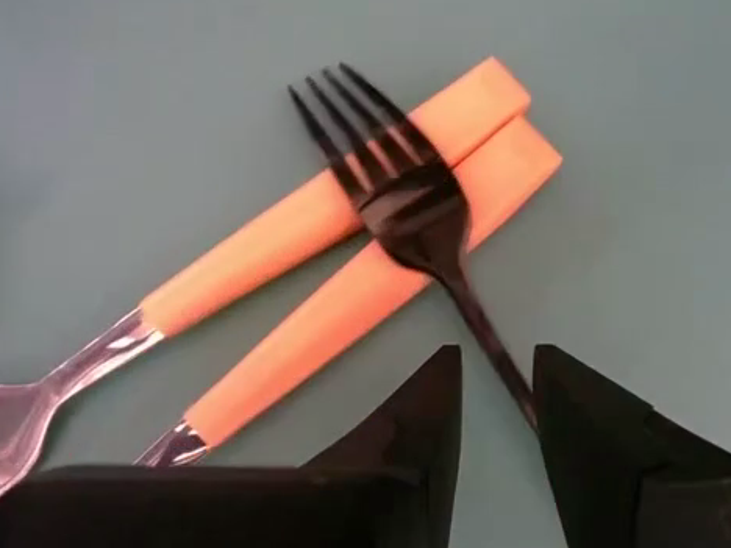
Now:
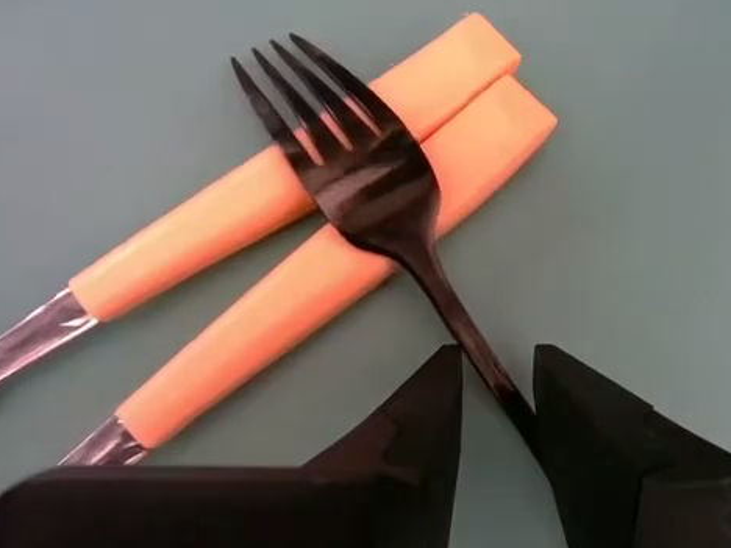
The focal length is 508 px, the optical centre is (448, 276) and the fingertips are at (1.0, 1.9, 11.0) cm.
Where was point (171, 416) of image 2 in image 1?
[232, 417]
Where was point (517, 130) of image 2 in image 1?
[528, 167]
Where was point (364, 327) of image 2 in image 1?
[402, 335]
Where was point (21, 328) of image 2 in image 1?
[95, 344]
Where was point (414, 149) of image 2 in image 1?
[446, 173]
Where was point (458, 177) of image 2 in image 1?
[483, 200]
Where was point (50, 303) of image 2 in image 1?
[122, 321]
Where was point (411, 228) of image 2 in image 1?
[445, 244]
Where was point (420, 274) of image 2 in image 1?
[452, 286]
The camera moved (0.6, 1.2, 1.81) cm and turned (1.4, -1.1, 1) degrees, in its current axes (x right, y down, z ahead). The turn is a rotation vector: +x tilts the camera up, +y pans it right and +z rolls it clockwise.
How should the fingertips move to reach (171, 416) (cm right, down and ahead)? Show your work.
Match in image 1: (232, 417)
Lens distortion: small
Corrected for the turn = (232, 417) rotated by (-1.4, 1.1, -1) degrees = (245, 433)
Parallax in x = 245 - 171 = 74 px
Pixels from centre = 245 - 448 = -203 px
Depth = (focal length · move right - pixels from centre · move ahead) / parallax = (508 · 0.6 - (-203) · 1.81) / 74 = (304.8 - (-367.43)) / 74 = 672.23 / 74 = 9.1 cm
Right of the camera = (x - centre x) · depth / focal length = (171 - 448) · 9.1 / 508 = -5.0 cm
Down from the camera = (y - centre y) · depth / focal length = (416 - 276) · 9.1 / 508 = 2.5 cm
From the fingertips = (right, down, depth) - fingertips = (-5.0, 2.5, 9.1) - (1.0, 1.9, 11.0) = (-6.0, 0.6, -1.9) cm
Is that point where the fingertips would close? no
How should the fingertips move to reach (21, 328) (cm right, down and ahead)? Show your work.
Match in image 1: (95, 344)
Lens distortion: small
Corrected for the turn = (95, 344) rotated by (-1.4, 1.1, -1) degrees = (109, 362)
Parallax in x = 109 - 21 = 88 px
Pixels from centre = 109 - 448 = -339 px
Depth = (focal length · move right - pixels from centre · move ahead) / parallax = (508 · 0.6 - (-339) · 1.81) / 88 = (304.8 - (-613.59)) / 88 = 918.39 / 88 = 10.4 cm
Right of the camera ≈ -8.9 cm
Down from the camera ≈ 1.1 cm
From the fingertips = (right, down, depth) - fingertips = (-8.9, 1.1, 10.4) - (1.0, 1.9, 11.0) = (-9.9, -0.8, -0.6) cm
Is that point where the fingertips would close? no
